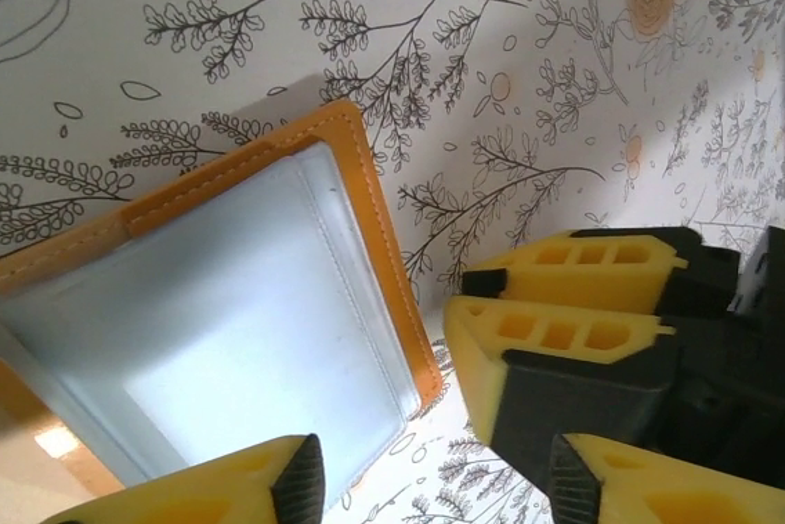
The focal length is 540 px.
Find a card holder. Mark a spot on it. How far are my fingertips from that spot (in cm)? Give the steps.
Where the fingertips would meet: at (437, 459), depth ≈ 9.4 cm
Card holder: at (234, 326), depth ≈ 12.1 cm
Ahead = object depth − fingertip depth = 12.1 − 9.4 = 2.7 cm
Right of the fingertips ≈ -4.5 cm
Down from the fingertips ≈ -2.0 cm
Distance = √(ahead² + right² + down²) = √(2.7² + (-4.5)² + (-2.0)²) = 5.6 cm
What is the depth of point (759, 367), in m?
0.11
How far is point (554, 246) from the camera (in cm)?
17.0
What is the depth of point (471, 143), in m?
0.17
